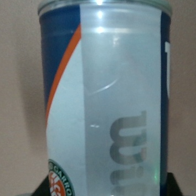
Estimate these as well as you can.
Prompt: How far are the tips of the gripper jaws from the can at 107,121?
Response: 9.1 centimetres.

